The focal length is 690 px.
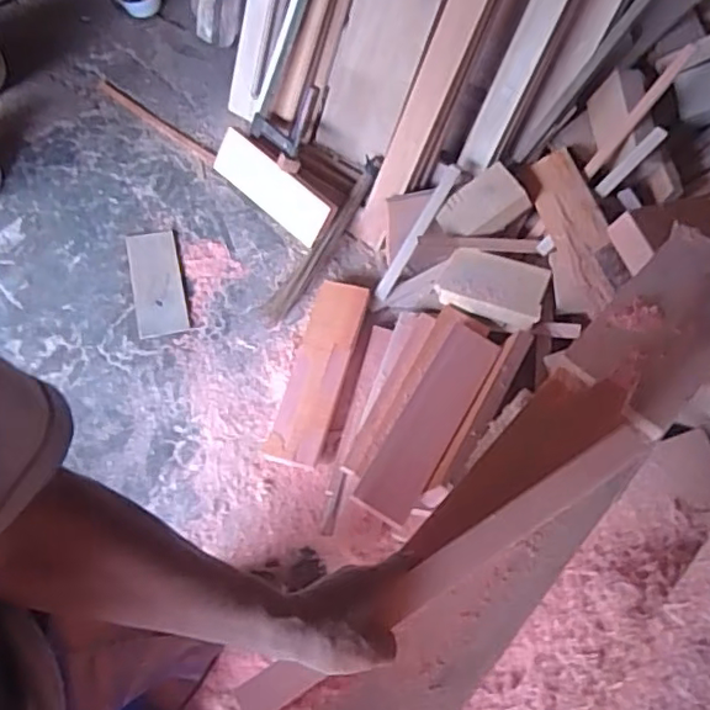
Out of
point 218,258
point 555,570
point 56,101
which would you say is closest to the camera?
point 555,570

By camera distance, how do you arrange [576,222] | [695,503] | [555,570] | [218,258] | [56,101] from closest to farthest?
[555,570]
[695,503]
[576,222]
[218,258]
[56,101]

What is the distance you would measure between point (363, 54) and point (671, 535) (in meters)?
1.210

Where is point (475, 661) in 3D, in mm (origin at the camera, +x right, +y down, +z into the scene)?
(115, 294, 663)

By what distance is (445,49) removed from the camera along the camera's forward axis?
4.943 feet

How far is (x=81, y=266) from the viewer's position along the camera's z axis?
158.8 centimetres

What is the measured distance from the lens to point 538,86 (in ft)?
4.978

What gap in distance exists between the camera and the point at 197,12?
1.905 meters

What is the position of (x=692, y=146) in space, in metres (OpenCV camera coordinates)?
(0.785, -0.487, 1.607)

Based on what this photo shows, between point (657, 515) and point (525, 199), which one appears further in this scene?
point (525, 199)

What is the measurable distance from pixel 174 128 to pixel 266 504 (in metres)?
1.022

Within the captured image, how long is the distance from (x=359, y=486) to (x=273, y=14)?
1.165m

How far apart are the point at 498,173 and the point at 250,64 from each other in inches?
27.81

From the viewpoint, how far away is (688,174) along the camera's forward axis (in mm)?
1571

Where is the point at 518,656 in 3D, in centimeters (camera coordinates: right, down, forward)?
(28.6, 52.7, 120.7)

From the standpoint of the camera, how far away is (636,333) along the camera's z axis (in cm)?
82.0

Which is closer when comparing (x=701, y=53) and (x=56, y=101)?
(x=701, y=53)

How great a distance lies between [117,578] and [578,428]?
530 mm

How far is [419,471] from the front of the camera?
1284 millimetres

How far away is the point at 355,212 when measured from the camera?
165.0cm

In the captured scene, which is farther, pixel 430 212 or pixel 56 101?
pixel 56 101

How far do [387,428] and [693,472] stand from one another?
0.551m

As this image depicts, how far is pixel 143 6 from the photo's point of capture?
1.910 metres
